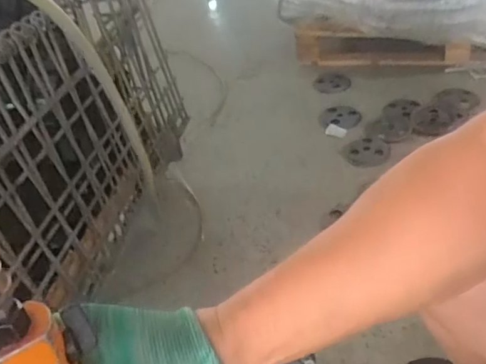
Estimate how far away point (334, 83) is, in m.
1.564
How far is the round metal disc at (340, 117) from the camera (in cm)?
142.6
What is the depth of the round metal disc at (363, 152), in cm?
126.5
